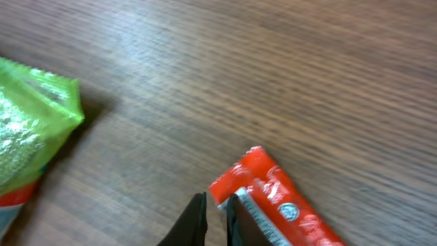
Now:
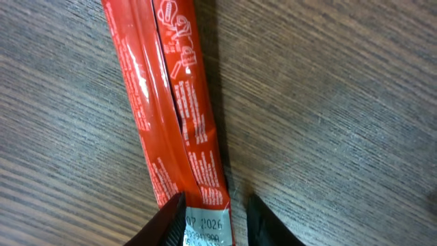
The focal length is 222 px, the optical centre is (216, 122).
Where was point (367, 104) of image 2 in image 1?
out of view
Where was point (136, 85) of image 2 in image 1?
out of view
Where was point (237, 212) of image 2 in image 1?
out of view
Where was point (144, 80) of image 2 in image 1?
out of view
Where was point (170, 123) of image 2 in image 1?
out of view
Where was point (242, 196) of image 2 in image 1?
out of view
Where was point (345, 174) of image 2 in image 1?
out of view
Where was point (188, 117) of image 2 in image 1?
out of view
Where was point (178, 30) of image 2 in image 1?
out of view
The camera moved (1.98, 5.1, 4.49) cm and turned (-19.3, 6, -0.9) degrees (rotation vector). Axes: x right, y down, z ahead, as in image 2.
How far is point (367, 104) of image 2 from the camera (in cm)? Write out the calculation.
Match in image 1: out of view, so can't triangulate
Estimated depth ~ 8.0 cm
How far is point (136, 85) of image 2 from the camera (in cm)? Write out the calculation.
Match in image 1: out of view, so can't triangulate
Estimated depth ~ 7.7 cm
